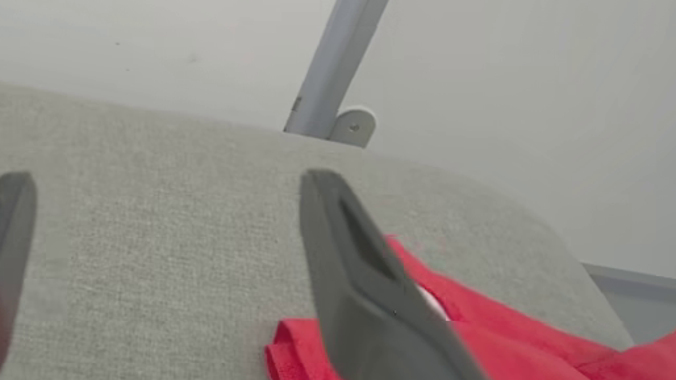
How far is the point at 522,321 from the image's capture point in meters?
0.348

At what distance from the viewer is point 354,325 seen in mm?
89

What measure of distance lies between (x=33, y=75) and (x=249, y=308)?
13.97 inches

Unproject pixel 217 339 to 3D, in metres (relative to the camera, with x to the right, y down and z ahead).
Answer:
(-0.049, 0.061, 0.276)

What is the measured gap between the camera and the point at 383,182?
42.7 cm

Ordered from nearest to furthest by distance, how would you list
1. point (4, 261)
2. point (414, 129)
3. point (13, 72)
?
point (4, 261)
point (13, 72)
point (414, 129)

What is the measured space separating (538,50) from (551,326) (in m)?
0.384

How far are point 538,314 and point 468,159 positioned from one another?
0.404m

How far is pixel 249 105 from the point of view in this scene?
2.037 feet

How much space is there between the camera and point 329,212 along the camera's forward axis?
3.90 inches

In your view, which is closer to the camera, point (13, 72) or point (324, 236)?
point (324, 236)

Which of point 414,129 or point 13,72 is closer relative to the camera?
point 13,72

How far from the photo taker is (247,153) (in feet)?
1.275

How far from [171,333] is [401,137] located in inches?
19.52

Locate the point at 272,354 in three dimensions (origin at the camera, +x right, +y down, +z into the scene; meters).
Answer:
(-0.026, 0.063, 0.267)

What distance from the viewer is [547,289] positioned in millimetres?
410

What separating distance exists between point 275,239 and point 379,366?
0.254m

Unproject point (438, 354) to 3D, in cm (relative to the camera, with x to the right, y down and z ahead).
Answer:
(1.0, 1.8, 8.3)

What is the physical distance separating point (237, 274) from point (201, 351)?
48 millimetres

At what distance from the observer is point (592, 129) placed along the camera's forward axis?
785 mm

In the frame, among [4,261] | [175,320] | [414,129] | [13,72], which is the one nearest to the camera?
[4,261]

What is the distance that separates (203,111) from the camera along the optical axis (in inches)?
23.90

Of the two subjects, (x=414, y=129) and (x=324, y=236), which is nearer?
(x=324, y=236)
